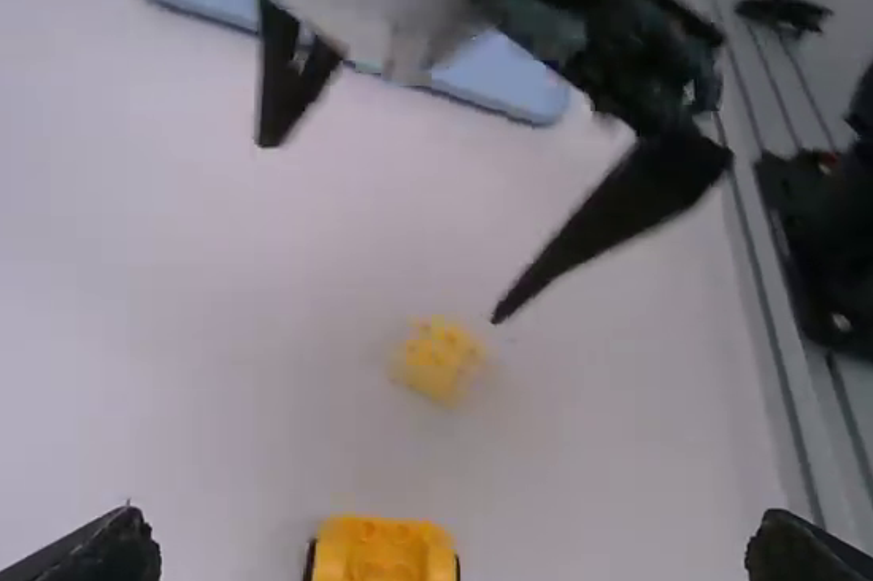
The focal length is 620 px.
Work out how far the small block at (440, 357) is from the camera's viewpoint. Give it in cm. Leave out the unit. 32.0
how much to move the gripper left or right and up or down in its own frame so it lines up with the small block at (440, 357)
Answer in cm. left: 0.3 and down: 8.5
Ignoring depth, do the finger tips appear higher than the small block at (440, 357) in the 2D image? no
